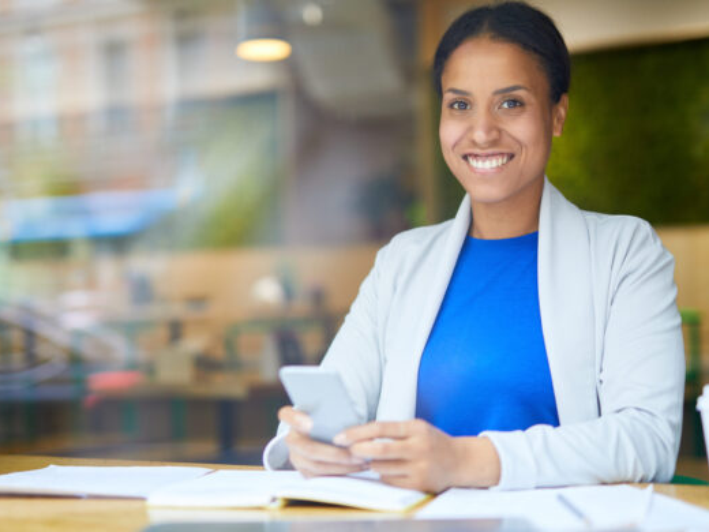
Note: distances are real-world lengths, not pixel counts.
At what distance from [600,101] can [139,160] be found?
4415 mm

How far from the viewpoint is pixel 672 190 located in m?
6.99

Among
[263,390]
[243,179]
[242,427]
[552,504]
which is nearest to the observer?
[552,504]

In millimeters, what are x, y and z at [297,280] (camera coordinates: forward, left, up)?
(8148, 525, -133)

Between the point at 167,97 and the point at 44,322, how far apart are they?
2.50 m

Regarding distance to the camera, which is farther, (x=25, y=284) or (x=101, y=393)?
(x=25, y=284)

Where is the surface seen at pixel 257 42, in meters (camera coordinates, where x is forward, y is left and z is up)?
(6.85, 0.76, 1.74)

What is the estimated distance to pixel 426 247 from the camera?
4.75 ft

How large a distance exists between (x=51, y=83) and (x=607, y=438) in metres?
8.82

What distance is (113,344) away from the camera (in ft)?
26.3

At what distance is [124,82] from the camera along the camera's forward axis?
8781mm

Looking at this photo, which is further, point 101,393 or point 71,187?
point 71,187

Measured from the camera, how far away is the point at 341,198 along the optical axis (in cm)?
806

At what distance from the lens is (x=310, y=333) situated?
6.98 metres

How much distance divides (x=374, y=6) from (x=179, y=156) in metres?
2.44

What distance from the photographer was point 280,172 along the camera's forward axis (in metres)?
8.34

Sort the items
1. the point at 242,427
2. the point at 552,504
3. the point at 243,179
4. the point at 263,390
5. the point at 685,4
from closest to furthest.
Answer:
1. the point at 552,504
2. the point at 263,390
3. the point at 242,427
4. the point at 685,4
5. the point at 243,179

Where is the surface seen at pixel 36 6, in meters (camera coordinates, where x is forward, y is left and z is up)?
(8.81, 3.19, 2.61)

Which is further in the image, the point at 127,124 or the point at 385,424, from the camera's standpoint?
the point at 127,124

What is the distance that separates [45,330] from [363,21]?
3.91 metres

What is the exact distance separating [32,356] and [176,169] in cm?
275

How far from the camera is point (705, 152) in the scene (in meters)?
6.90

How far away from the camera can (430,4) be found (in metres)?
7.71
